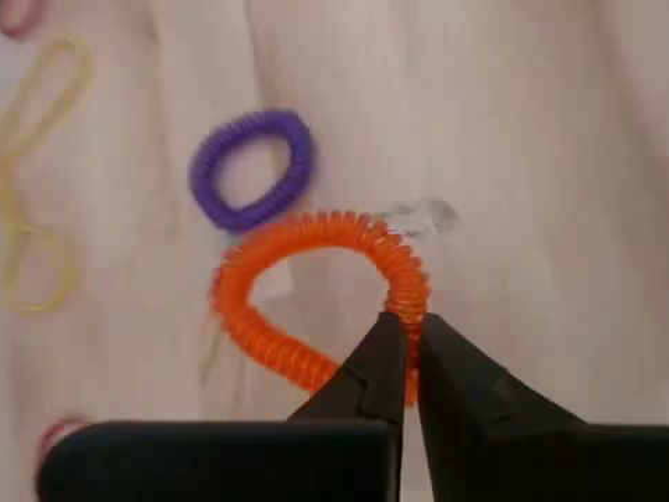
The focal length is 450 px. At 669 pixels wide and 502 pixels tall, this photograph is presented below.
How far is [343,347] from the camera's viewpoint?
0.544ft

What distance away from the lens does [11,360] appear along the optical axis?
211 mm

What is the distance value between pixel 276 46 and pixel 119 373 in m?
0.153

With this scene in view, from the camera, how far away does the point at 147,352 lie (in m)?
0.191

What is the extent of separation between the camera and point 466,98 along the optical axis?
0.551ft

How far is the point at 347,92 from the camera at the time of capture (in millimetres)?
183

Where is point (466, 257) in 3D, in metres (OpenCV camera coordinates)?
(0.047, 0.002, 0.158)

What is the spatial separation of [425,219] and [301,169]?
0.052m

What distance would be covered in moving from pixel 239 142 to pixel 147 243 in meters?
0.059

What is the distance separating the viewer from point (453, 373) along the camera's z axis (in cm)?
7.1

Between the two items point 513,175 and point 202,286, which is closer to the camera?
point 513,175

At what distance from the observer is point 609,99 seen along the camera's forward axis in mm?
152

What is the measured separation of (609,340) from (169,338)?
0.164m

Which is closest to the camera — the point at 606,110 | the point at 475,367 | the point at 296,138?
the point at 475,367

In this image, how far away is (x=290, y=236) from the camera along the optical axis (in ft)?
0.493

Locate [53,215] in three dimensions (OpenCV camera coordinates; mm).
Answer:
(-129, -16, 218)

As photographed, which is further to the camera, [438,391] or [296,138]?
[296,138]

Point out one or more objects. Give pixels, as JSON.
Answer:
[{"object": "orange coil ring", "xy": [307, 292]}, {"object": "small clear key ring", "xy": [417, 216]}, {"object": "yellow rubber band", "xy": [4, 190]}, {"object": "purple coil ring", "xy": [254, 170]}]
